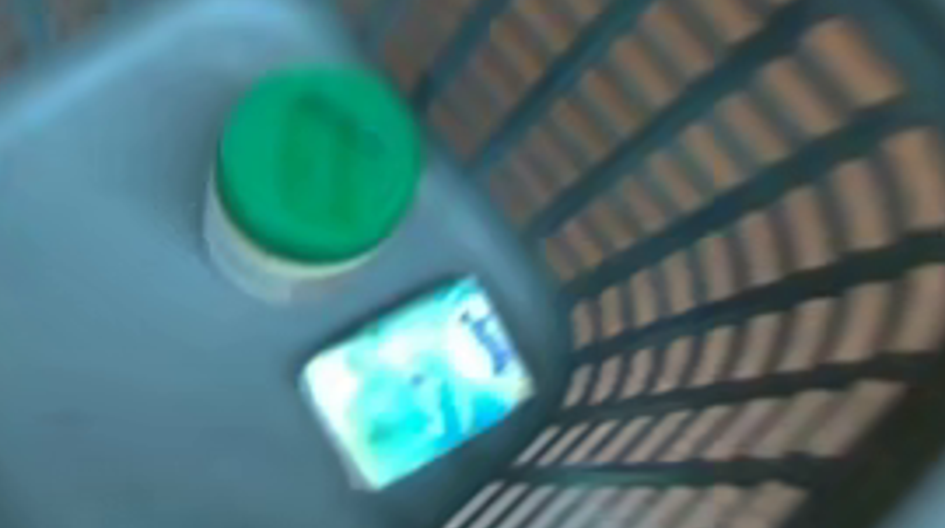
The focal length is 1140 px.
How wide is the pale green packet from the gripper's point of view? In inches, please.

3.0 in

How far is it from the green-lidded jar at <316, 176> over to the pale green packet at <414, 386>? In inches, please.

3.6 in

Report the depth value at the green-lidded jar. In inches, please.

14.8 in

